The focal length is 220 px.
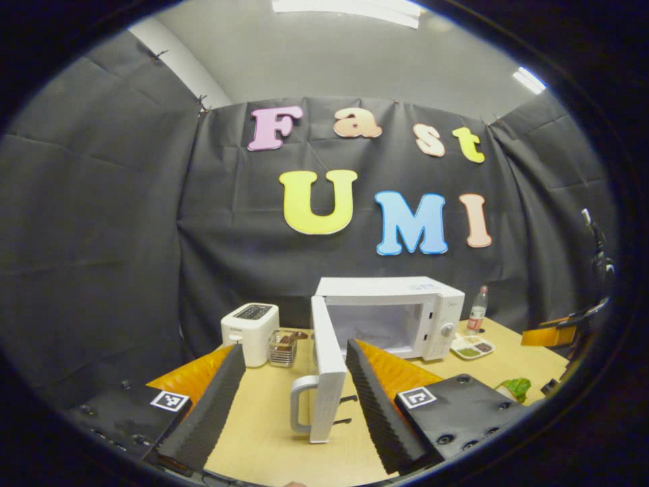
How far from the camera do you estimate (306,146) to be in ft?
3.292

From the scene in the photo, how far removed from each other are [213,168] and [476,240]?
57.26 inches

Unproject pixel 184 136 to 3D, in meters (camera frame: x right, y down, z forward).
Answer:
(-0.725, -0.678, 0.855)

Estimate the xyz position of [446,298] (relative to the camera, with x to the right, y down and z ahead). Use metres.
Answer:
(0.357, 0.173, 0.535)

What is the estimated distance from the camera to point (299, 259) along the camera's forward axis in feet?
3.110

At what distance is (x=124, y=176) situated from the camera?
51.5cm

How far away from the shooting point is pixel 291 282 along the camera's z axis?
0.934 meters

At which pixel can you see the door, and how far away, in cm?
(326, 373), 17.7 cm

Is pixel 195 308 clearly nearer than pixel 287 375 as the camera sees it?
No

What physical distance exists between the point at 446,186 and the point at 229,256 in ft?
3.853

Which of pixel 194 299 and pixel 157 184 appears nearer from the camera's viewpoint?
pixel 157 184

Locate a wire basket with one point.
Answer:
[283, 347]

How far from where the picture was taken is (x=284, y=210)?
95.3cm

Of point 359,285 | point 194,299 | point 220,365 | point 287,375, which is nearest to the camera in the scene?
point 220,365

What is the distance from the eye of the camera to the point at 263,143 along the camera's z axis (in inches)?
39.59

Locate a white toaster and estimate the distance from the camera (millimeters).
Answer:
(249, 323), 558 millimeters

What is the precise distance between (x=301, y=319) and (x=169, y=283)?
0.639 metres

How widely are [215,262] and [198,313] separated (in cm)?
34.0

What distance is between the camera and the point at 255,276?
919 millimetres

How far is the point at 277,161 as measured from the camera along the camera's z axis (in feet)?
3.238
